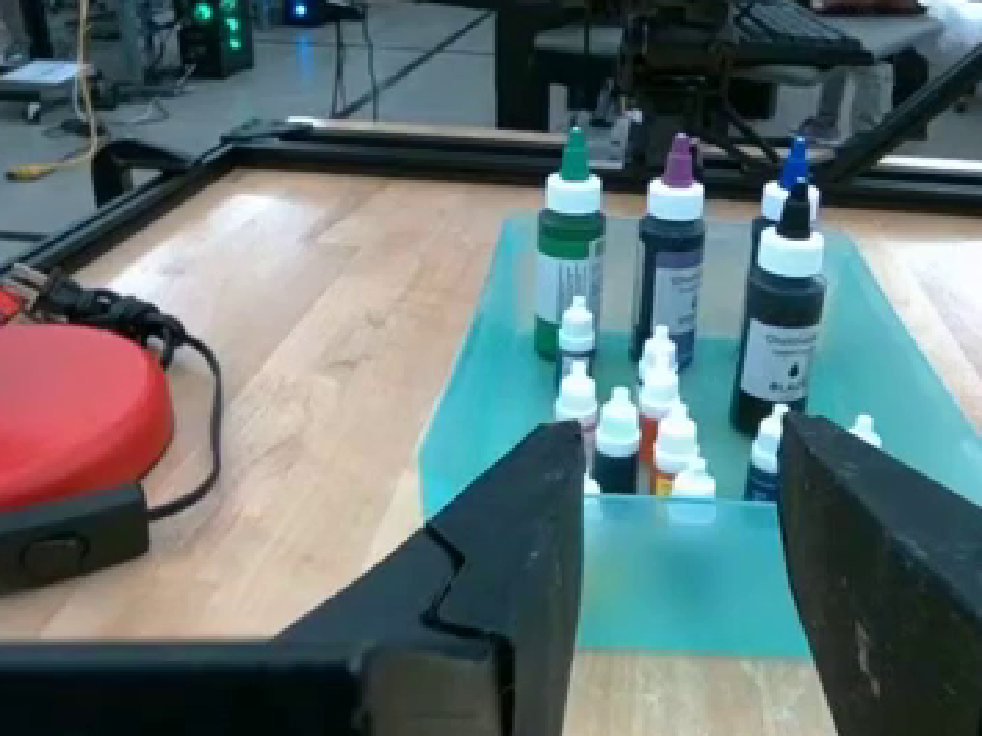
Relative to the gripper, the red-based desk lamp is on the left.
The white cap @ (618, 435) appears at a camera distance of 0.356 m.
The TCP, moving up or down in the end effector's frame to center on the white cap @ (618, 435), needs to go 0.123 m down.
